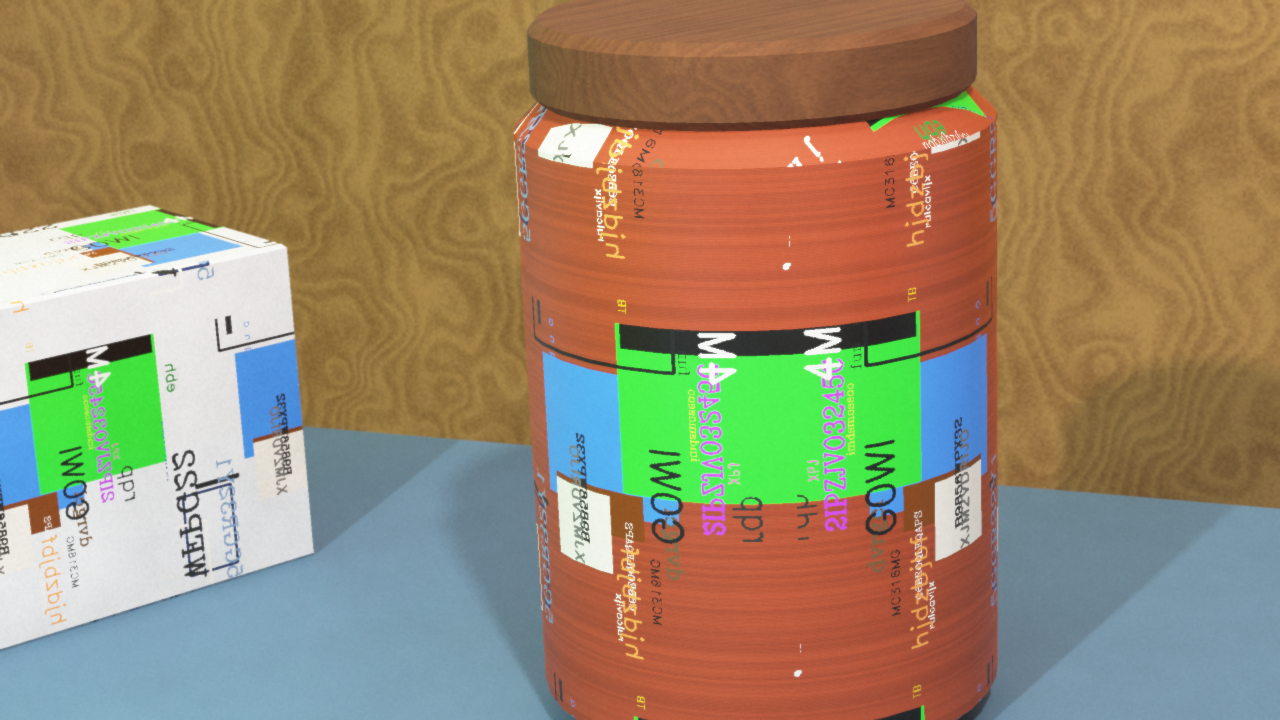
The jar at <762, 357> sits 40.4 cm from the camera.
The point at <8, 445> sits 49.5 cm from the camera.
The point at <237, 160> sits 87.5 cm from the camera.
The point at <1183, 121> sits 74.5 cm from the camera.
The point at <925, 429> sits 41.7 cm from the camera.
